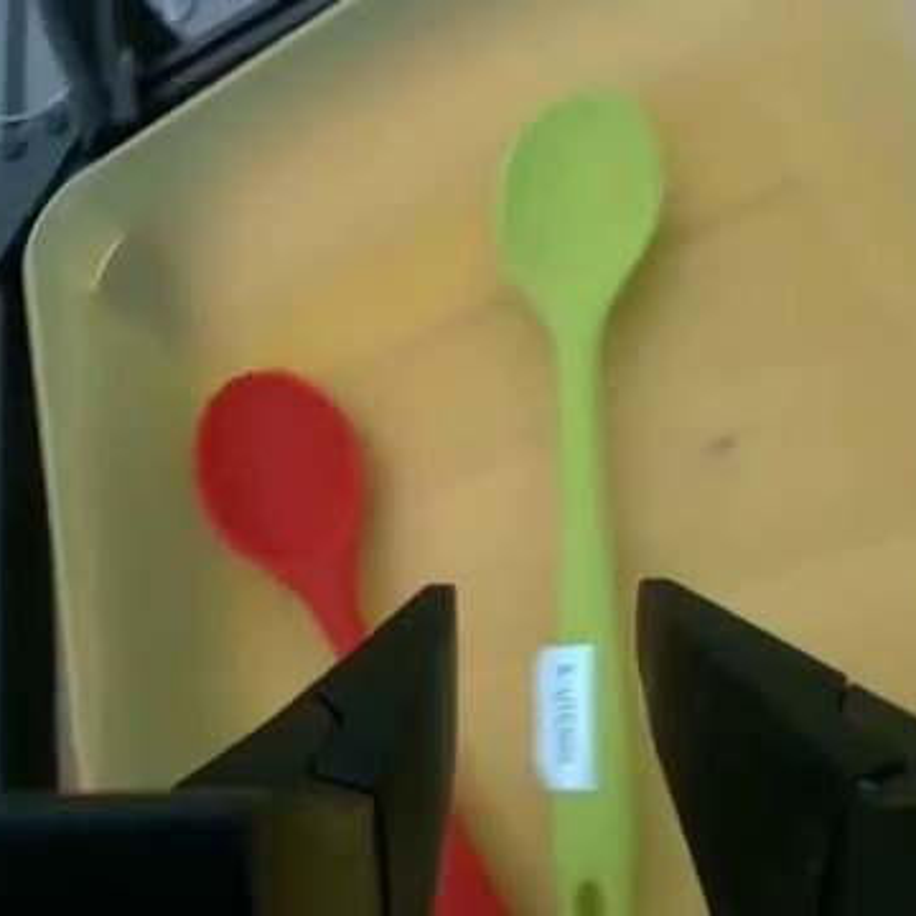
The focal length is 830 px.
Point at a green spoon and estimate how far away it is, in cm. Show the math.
Location: (583, 187)
Opposite edges: (554, 852), (584, 97)
Size in pixels = √((584 − 554)² + (852 − 97)²) = 756 px
Real size ≈ 17.1 cm
Distance from the camera = focal length × real size ÷ size in pixels = 830 × 17.1 ÷ 756 = 18.8 cm
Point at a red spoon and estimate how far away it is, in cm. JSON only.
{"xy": [278, 446], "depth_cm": 21.2}
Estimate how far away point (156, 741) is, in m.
0.171
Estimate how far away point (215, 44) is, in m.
0.272
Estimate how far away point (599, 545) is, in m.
0.173
